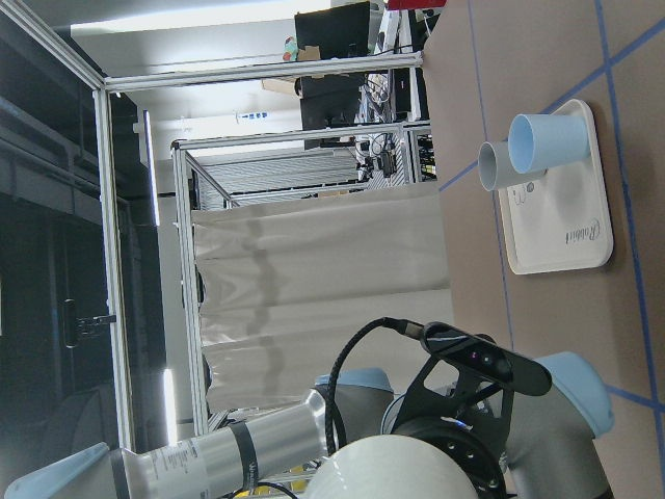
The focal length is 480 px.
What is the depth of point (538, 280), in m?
0.803
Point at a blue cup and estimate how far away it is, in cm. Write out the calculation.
Pixel: (543, 140)
Edge pixels: (544, 114), (551, 166)
Apparent size = √((551 - 544)² + (166 - 114)²) = 52 px
True size ≈ 6.6 cm
Depth = focal length · true size / apparent size = 480 · 6.6 / 52 = 60.9 cm
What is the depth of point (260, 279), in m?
1.931
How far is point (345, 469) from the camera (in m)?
0.250
